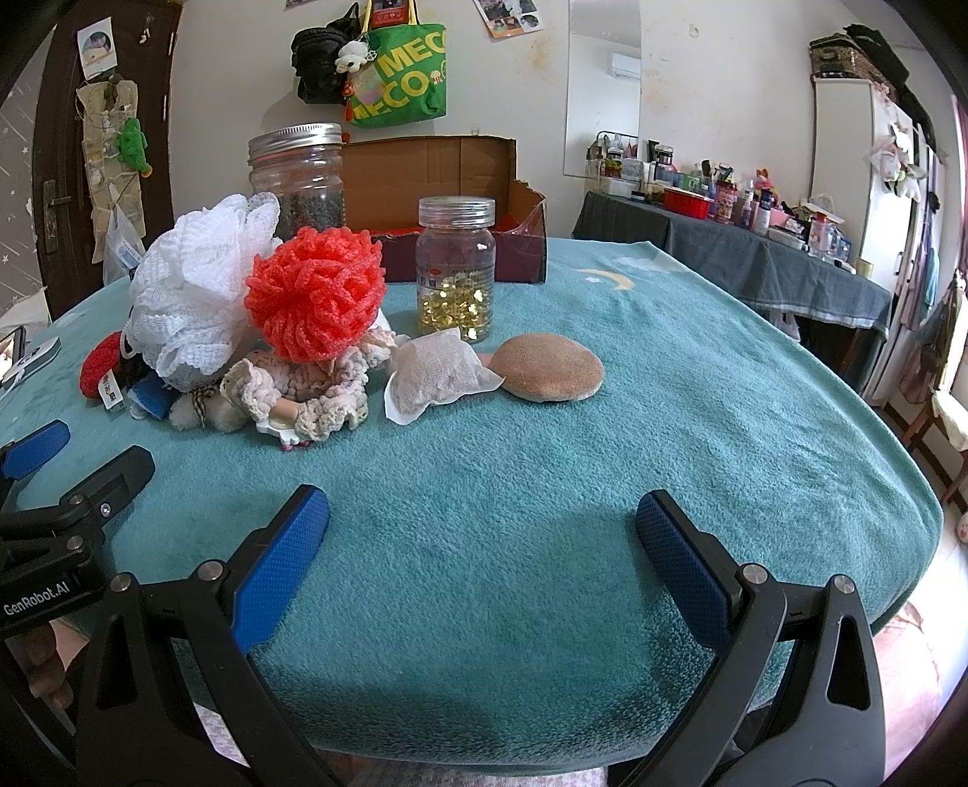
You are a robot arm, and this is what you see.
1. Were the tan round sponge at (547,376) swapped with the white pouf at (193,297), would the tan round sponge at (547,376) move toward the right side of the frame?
No.
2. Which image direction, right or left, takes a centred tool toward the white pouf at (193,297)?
Left.
